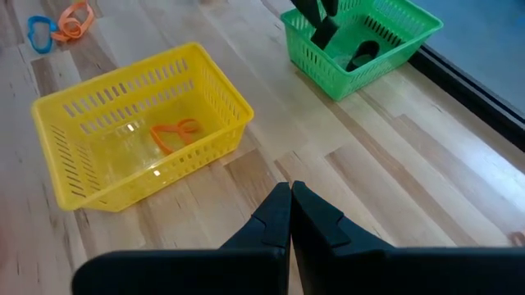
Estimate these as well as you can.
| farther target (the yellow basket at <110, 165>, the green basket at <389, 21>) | green basket |
